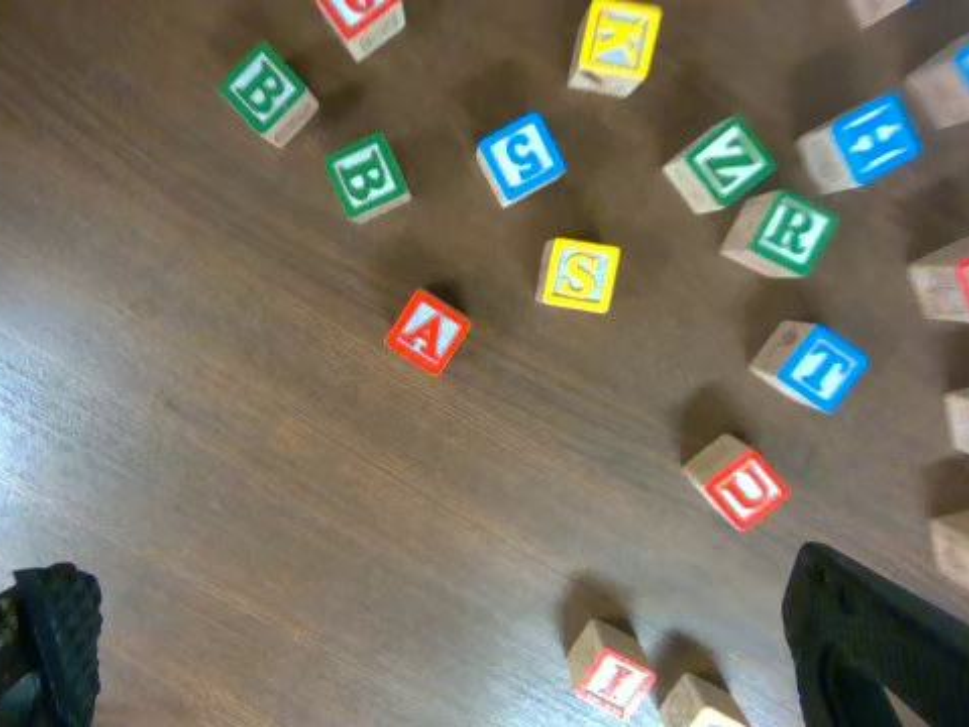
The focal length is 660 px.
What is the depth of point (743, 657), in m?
0.351
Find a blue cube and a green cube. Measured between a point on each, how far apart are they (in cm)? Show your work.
Blue cube: pixel (523, 164), depth ≈ 29.3 cm
Green cube: pixel (370, 184), depth ≈ 29.8 cm
Gap across the image ≈ 6.9 cm
Depth gap = 29.8 − 29.3 = 0.5 cm
Total distance = √(gap across the image² + depth gap²) = √(6.9² + 0.5²) = 6.9 cm
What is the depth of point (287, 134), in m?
0.317
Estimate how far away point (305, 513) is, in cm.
35.3
